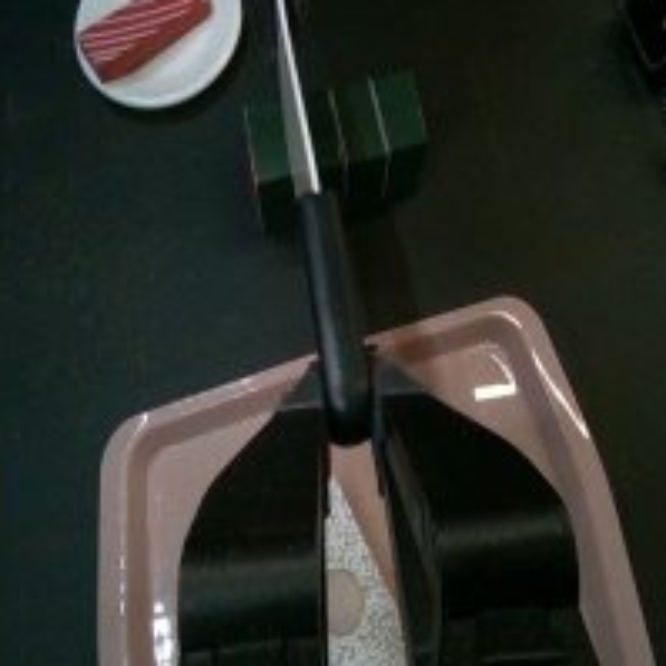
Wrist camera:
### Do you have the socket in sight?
nope

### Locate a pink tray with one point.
(182,446)

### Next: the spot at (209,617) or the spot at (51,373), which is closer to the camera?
the spot at (209,617)

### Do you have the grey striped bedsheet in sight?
nope

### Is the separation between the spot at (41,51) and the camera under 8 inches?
nope

